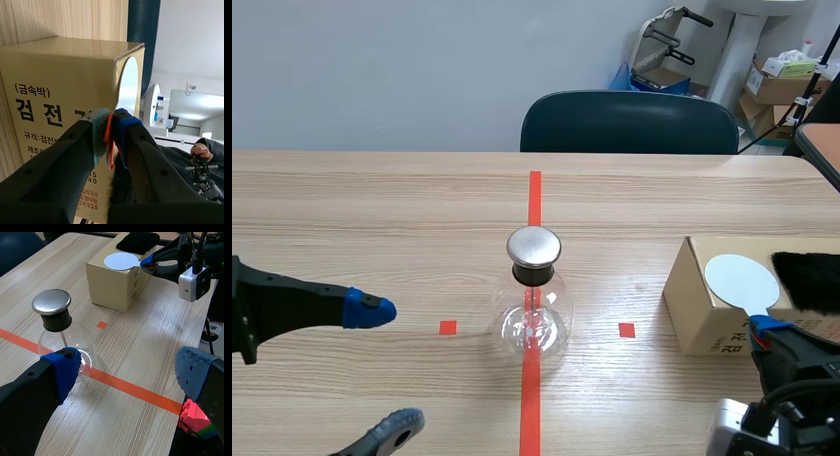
What's the depth to the orange handle at <110, 139>?
Options: 109mm | 233mm
Answer: 109mm
What's the depth to the spot at pixel <36, 128>?
Options: 170mm | 264mm
Answer: 170mm
What's the depth to the spot at pixel <108, 70>?
Options: 122mm | 64mm
Answer: 122mm
What's the depth to the spot at pixel <3, 50>?
Options: 99mm | 145mm | 312mm | 213mm
Answer: 145mm
What's the depth to the spot at pixel <167, 69>?
Options: 2591mm | 1816mm
Answer: 2591mm
What's the depth to the spot at pixel <221, 43>?
Options: 573mm | 1684mm | 982mm | 2888mm
Answer: 1684mm
What's the spatial distance between the spot at pixel <209, 108> and the orange handle at <110, 139>?
Options: 3001mm | 4339mm
Answer: 3001mm
How much distance lies between the spot at pixel <221, 43> and the spot at pixel <3, 50>, point to point?
Options: 960mm | 2030mm
Answer: 2030mm
